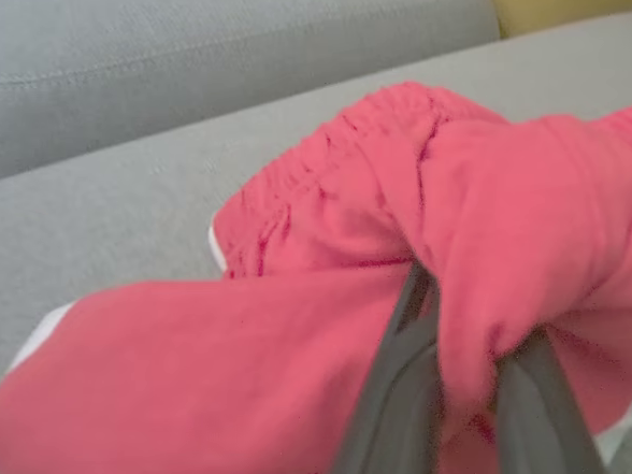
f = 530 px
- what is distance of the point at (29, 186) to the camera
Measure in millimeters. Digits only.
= 336
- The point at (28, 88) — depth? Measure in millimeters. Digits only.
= 480
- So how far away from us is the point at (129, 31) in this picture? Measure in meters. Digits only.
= 0.508
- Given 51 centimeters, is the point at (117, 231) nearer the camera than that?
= Yes
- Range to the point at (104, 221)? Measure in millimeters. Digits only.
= 299
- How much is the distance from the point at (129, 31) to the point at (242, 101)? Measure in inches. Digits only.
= 4.3
